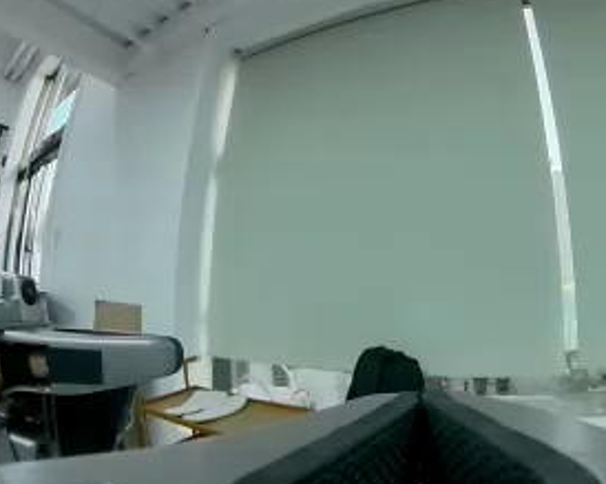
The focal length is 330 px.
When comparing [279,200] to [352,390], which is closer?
[352,390]

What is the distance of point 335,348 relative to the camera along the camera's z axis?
4.686 feet

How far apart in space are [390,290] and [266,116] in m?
1.189

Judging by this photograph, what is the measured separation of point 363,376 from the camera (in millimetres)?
1244

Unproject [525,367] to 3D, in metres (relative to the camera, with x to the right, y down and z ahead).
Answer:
(0.776, 0.489, 1.003)

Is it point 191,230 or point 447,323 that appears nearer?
point 447,323

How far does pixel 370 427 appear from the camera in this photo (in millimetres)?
88

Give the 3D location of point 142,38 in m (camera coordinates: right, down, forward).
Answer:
(-1.310, -1.474, 2.380)

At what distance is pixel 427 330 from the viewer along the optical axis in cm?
121.8

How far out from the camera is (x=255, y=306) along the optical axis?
1696 mm

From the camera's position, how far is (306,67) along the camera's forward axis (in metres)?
1.769

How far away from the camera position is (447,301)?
3.888 feet

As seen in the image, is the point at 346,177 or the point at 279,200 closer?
the point at 346,177

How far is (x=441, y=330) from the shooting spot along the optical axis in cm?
118.8

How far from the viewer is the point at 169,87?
2148mm

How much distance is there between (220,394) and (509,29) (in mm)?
1996

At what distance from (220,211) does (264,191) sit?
32.0 centimetres

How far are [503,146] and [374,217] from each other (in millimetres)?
613

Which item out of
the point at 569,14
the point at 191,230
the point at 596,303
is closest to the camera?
the point at 596,303

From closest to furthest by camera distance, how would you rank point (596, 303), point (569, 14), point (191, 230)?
point (596, 303) → point (569, 14) → point (191, 230)

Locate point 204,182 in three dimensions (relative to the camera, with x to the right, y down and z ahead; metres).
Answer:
(-0.556, -0.324, 1.944)

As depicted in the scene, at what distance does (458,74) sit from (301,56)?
36.78 inches

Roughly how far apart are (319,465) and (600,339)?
1275 mm
